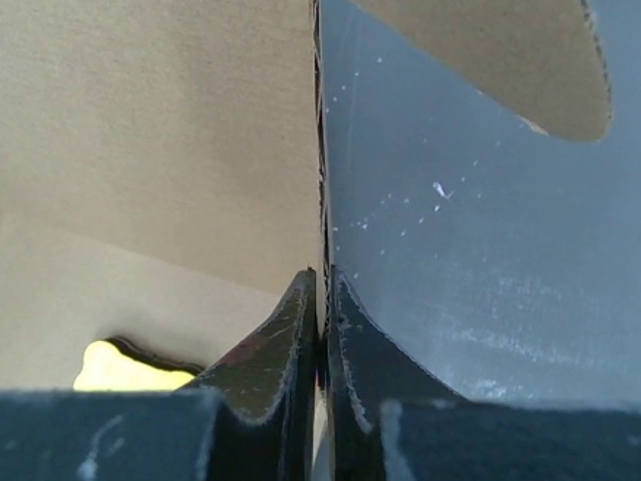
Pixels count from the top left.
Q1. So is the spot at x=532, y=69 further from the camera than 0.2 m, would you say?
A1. no

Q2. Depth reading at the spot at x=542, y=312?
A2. 0.323 m

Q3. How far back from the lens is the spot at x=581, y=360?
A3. 0.319 m

